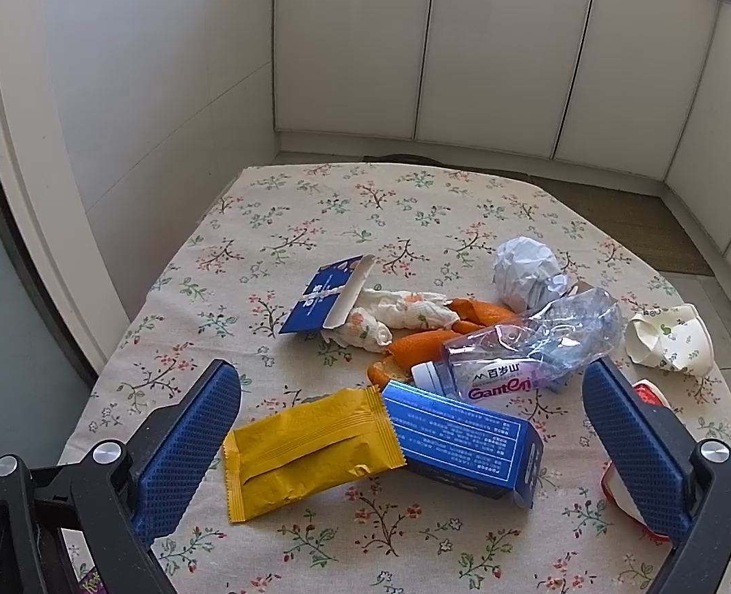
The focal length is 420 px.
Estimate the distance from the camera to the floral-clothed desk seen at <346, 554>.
245 mm

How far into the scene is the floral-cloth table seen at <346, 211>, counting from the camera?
505 mm

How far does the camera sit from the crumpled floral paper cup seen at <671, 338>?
340 mm

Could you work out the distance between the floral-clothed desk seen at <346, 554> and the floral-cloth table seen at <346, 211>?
379 mm

